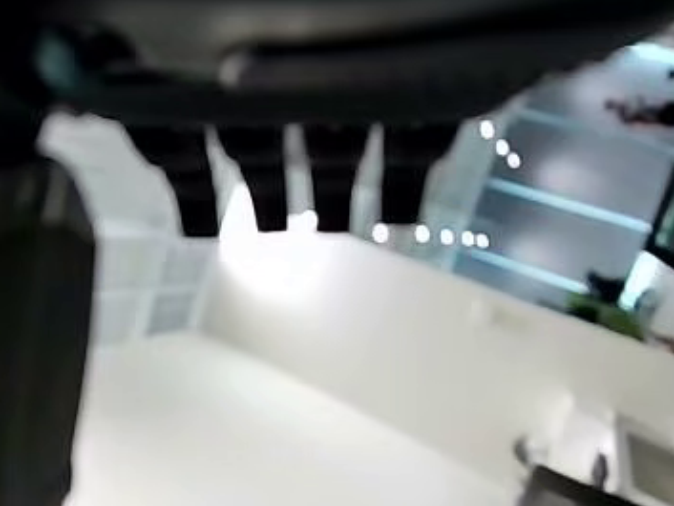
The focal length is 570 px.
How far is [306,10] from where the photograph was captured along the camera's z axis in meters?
0.05

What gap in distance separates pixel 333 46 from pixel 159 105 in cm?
2.3

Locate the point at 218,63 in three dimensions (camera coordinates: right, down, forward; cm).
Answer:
(-1.3, -2.0, 6.1)

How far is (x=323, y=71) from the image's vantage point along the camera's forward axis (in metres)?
0.06

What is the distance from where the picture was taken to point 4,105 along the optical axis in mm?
60

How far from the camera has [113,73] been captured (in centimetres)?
6.1

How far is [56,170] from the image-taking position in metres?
0.07

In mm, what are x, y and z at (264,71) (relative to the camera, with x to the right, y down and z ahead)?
(-8, -20, 62)

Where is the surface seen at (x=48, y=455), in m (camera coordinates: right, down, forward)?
(-0.037, 0.026, 0.074)

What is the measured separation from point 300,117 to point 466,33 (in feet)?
0.08

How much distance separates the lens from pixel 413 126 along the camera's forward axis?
3.99 inches

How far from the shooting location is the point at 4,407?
0.06 m

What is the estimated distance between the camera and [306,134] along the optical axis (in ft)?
0.37

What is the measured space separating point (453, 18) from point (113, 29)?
0.03 m

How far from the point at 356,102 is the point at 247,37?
0.057 feet

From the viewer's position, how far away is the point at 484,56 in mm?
60
